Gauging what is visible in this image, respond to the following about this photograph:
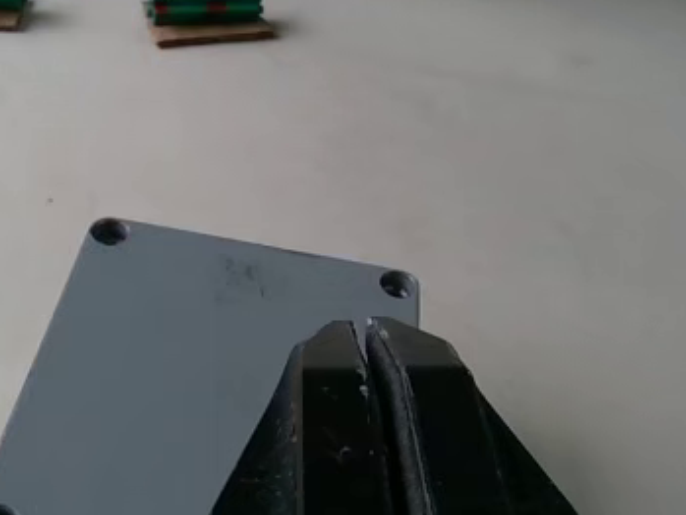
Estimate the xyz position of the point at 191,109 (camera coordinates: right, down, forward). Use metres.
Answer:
(-0.056, -0.055, 0.286)

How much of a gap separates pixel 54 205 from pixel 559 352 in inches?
6.37

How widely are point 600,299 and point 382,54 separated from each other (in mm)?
143

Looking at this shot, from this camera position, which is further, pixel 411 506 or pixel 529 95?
pixel 529 95

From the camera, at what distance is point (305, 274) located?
0.165 m

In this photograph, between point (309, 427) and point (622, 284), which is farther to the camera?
point (622, 284)

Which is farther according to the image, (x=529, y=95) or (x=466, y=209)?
(x=529, y=95)

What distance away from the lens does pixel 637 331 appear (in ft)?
0.810

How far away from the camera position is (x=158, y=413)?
13.6 centimetres

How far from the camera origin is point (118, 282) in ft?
0.506

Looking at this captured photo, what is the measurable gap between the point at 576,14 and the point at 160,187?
0.238 m

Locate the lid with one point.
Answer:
(189, 401)

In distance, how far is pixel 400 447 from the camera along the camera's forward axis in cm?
6.9

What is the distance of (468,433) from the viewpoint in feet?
0.226

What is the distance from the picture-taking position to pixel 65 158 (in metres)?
0.256

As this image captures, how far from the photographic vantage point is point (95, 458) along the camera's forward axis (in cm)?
12.7

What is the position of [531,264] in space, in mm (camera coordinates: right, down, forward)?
(62, 2, 259)

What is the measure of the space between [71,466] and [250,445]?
6.8 cm
